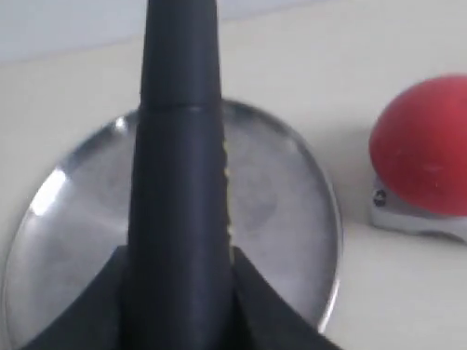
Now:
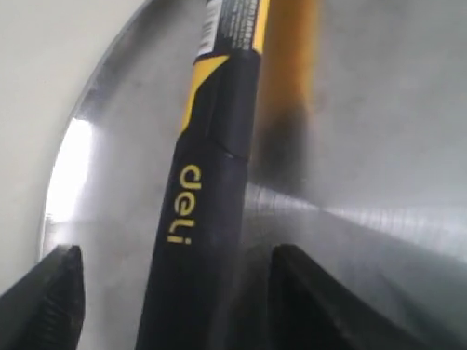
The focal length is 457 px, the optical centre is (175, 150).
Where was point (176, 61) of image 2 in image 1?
[120, 162]
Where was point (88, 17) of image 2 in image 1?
[77, 127]
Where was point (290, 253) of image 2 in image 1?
on the gripper
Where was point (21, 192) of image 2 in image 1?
[7, 214]
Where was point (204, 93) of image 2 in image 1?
moved
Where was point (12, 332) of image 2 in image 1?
on the gripper
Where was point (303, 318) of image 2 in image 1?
on the gripper
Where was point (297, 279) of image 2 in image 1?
on the gripper
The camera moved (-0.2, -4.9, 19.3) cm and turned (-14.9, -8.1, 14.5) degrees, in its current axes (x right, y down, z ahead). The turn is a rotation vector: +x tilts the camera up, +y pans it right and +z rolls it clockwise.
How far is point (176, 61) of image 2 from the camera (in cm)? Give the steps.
Match in image 1: (120, 162)
Lens distortion: small
Corrected for the turn = (120, 162) rotated by (14.9, 8.1, -14.5) degrees = (174, 48)
Disparity in y = 48 − 61 = -13 px
Pixels from centre = 48 − 150 = -102 px
Depth = (focal length × move down − pixels from centre × move ahead) / disparity = (457 × (-4.9) − (-102) × 19.3) / (-13) = (-2239.3 − (-1968.6)) / (-13) = -270.7 / (-13) = 20.8 cm
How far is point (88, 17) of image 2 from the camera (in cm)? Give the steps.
Match in image 1: (77, 127)
Lens distortion: small
Corrected for the turn = (77, 127) rotated by (14.9, 8.1, -14.5) degrees = (122, 25)
Disparity in x = 122 − 88 = 34 px
Pixels from centre = 122 − 175 = -53 px
Depth = (focal length × move right − pixels from centre × move ahead) / disparity = (457 × (-0.2) − (-53) × 19.3) / 34 = (-91.4 − (-1022.9)) / 34 = 931.5 / 34 = 27.4 cm
